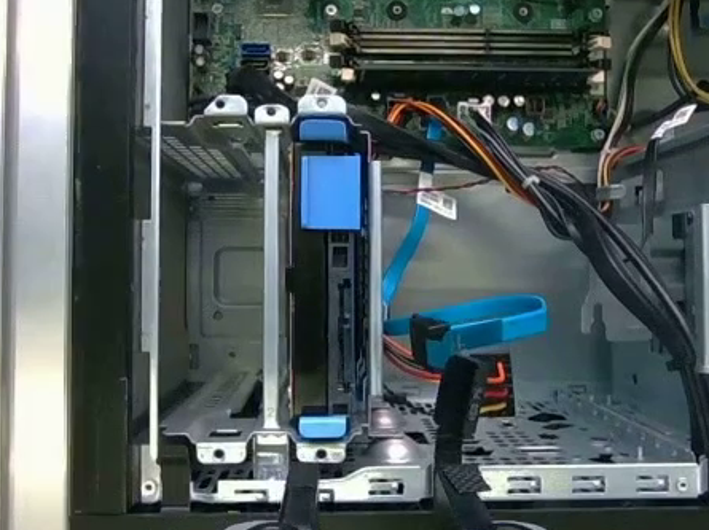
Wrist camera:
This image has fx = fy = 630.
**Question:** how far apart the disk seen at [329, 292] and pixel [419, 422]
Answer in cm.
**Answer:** Just about 13.0 centimeters.

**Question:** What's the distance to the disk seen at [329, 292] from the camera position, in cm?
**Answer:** 23.0 centimeters.

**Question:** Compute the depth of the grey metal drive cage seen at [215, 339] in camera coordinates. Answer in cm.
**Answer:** The depth is 37.5 centimeters.

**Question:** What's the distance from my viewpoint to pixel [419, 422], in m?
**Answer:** Close to 0.329 meters.

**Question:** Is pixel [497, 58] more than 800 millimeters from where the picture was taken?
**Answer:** no

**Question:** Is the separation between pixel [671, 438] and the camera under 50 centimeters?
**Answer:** yes

